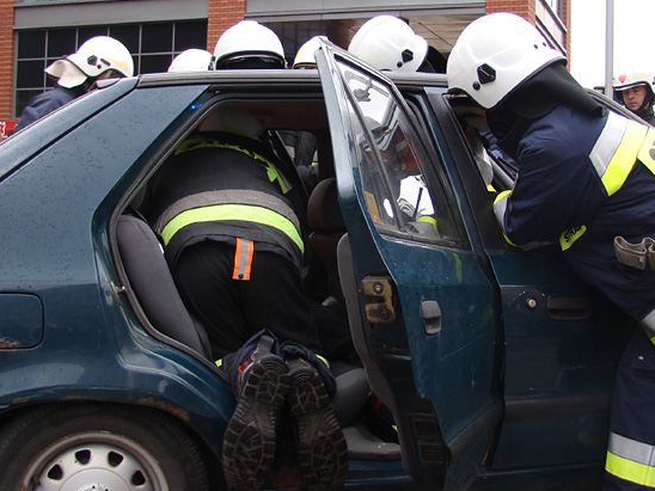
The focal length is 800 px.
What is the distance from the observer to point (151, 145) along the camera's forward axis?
2.51 metres

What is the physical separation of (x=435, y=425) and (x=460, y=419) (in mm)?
150

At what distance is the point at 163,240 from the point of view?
2804 mm

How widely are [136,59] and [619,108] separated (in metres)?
15.1

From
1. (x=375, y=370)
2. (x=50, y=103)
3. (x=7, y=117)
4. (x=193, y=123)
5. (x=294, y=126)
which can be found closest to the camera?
(x=375, y=370)

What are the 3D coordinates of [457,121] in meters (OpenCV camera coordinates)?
(0.45, -0.43, 2.79)

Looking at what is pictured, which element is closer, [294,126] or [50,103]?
[294,126]

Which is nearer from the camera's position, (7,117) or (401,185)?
(401,185)

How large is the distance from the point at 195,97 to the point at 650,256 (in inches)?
59.8

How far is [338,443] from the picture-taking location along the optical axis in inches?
91.7

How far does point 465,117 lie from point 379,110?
1.66ft

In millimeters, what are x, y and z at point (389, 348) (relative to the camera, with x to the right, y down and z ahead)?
(165, 276, 2132)

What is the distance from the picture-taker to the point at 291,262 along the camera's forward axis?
8.97 feet

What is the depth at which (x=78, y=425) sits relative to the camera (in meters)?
2.31

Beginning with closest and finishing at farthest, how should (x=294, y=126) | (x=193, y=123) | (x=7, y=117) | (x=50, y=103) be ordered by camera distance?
(x=193, y=123) → (x=294, y=126) → (x=50, y=103) → (x=7, y=117)

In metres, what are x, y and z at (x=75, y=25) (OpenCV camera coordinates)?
(-5.46, -4.76, 17.50)

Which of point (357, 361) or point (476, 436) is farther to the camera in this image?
point (357, 361)

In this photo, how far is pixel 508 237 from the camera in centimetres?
255

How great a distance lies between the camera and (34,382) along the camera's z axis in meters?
2.25

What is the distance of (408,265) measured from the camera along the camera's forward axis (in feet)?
7.07

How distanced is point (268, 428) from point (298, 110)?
4.38 ft

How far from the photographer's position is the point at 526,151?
8.23 feet

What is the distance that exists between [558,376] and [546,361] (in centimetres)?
7
